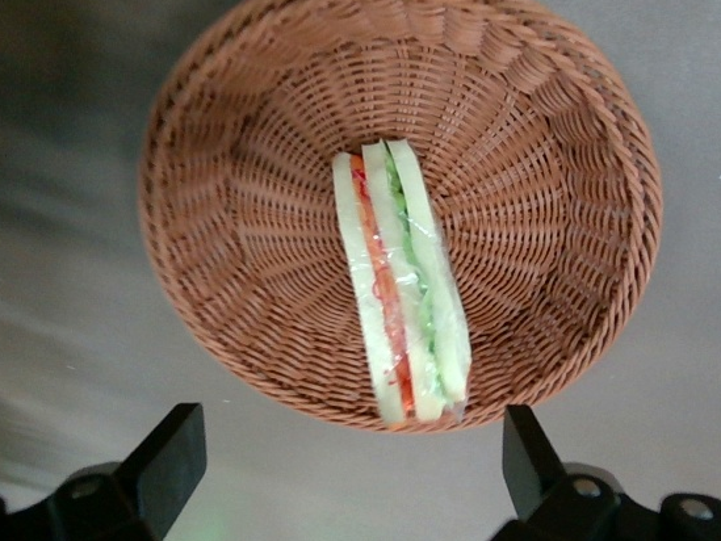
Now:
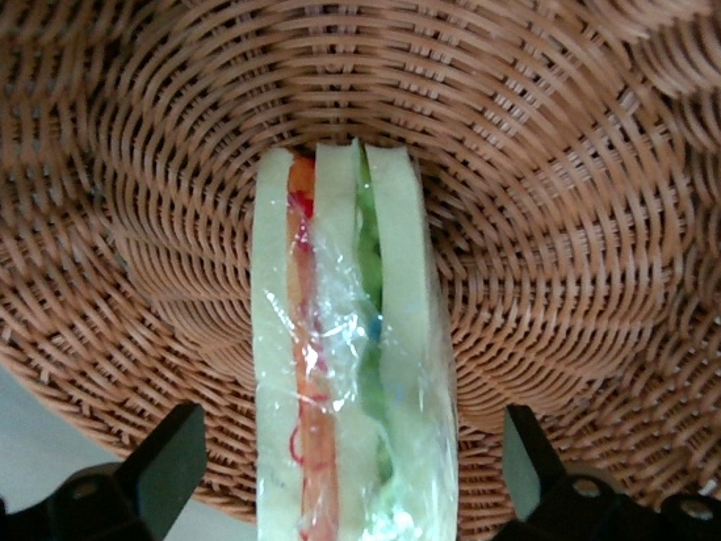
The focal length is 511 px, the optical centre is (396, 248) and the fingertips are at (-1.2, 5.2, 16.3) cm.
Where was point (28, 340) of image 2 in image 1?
[198, 301]
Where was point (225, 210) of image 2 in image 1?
[309, 200]
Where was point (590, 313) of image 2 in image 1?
[524, 222]
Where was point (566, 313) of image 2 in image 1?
[510, 224]
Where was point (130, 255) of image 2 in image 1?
[249, 246]
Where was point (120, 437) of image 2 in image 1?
[251, 367]
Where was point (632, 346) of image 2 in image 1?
[555, 242]
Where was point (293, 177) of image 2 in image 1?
[352, 164]
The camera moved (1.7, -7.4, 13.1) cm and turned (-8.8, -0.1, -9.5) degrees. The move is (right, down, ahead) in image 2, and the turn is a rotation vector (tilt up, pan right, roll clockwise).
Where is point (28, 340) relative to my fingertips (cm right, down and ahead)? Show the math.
In image 1: (198, 301)
Lens distortion: small
With the camera's turn undone = (198, 301) rotated by (8.8, 0.1, 9.5) degrees = (199, 189)
Parallax in x = 199 - 28 = 171 px
Pixels from centre = 199 - 396 = -197 px
Depth = (focal length × move right - pixels from centre × move ahead) / parallax = (511 × 1.7 - (-197) × 13.1) / 171 = (868.7 - (-2580.7)) / 171 = 3449.4 / 171 = 20.2 cm
Right of the camera ≈ -14.7 cm
Down from the camera ≈ 3.7 cm
Offset = (right, down, depth) - fingertips = (-14.7, 3.7, 20.2) - (-1.2, 5.2, 16.3) = (-13.5, -1.5, 3.9) cm
Between the fingers? no
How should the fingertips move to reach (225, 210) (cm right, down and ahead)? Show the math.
In image 1: (309, 200)
Lens distortion: small
With the camera's turn undone = (309, 200) rotated by (8.8, 0.1, 9.5) degrees = (323, 105)
Parallax in y = 105 - 210 = -105 px
Pixels from centre = 105 - 248 = -143 px
Depth = (focal length × move down - pixels from centre × move ahead) / parallax = (511 × (-7.4) - (-143) × 13.1) / (-105) = (-3781.4 - (-1873.3)) / (-105) = -1908.1 / (-105) = 18.2 cm
Right of the camera = (x - centre x) × depth / focal length = (225 - 396) × 18.2 / 511 = -6.1 cm
Down from the camera = (y - centre y) × depth / focal length = (210 - 248) × 18.2 / 511 = -1.4 cm
Offset = (right, down, depth) - fingertips = (-6.1, -1.4, 18.2) - (-1.2, 5.2, 16.3) = (-4.9, -6.6, 1.9) cm
Between the fingers? no
